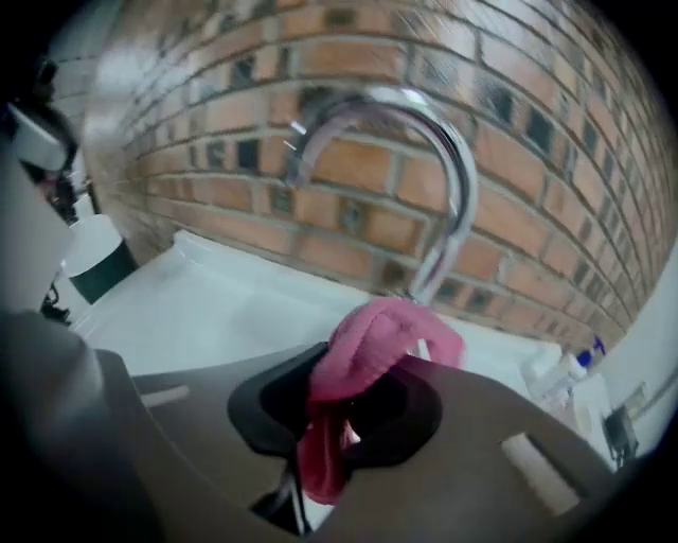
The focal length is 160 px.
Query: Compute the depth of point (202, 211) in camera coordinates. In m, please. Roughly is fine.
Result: Roughly 0.25 m.
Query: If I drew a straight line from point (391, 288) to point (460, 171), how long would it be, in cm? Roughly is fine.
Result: Roughly 18 cm.
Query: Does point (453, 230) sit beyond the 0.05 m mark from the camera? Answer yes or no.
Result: Yes.
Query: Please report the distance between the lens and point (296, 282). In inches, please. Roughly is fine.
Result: Roughly 10 in.
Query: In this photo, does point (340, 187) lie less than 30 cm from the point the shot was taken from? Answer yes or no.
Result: Yes.
